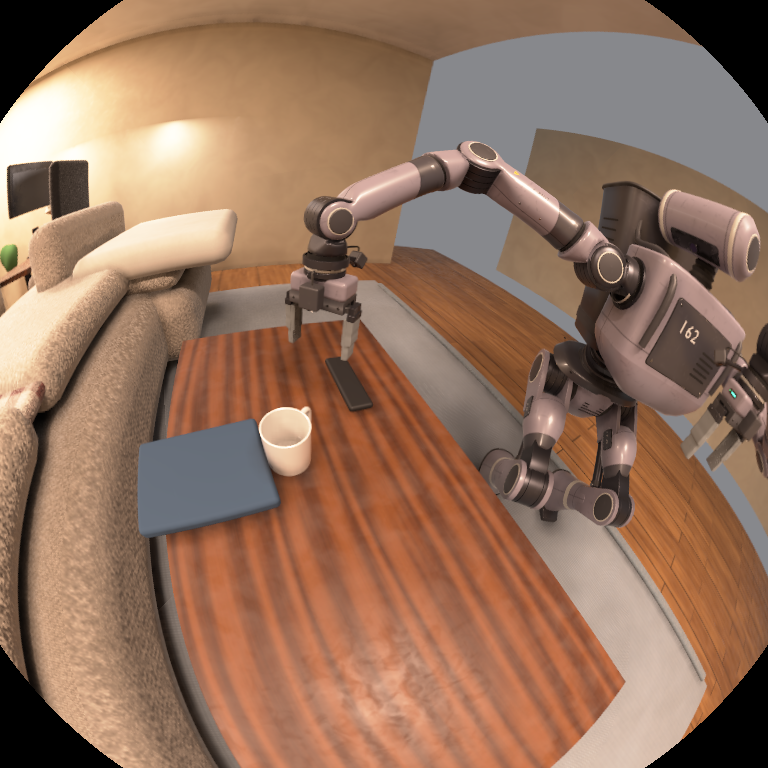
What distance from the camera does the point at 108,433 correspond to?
429 mm

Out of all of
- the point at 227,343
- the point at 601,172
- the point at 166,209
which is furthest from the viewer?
the point at 601,172

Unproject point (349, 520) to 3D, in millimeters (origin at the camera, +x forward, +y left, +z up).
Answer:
(433, 58, -231)

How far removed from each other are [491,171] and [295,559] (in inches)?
27.50

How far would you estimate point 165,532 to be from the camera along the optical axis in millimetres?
312

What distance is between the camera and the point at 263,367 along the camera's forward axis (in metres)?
0.693

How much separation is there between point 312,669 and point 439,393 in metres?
1.256

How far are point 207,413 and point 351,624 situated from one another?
0.509 meters

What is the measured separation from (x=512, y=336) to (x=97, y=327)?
101.92 inches

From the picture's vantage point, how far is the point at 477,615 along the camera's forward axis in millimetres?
322

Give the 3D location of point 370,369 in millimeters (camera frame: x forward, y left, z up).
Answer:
(765, 37, 40)

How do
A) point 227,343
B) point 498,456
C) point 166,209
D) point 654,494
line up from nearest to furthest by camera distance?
point 227,343, point 498,456, point 654,494, point 166,209

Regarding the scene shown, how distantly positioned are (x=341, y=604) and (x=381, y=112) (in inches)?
133.68

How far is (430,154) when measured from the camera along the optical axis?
0.338 meters

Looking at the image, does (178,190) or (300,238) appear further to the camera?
(300,238)

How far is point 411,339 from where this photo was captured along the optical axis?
1746mm

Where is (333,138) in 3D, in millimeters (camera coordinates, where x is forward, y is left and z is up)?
(1910, 480, 2335)

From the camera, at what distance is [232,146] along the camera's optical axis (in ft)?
5.158

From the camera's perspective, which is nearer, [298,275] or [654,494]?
[298,275]

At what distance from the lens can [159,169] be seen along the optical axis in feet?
4.444

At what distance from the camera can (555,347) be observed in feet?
2.352

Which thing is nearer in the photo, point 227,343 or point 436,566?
point 436,566

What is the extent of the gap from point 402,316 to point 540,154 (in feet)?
12.667
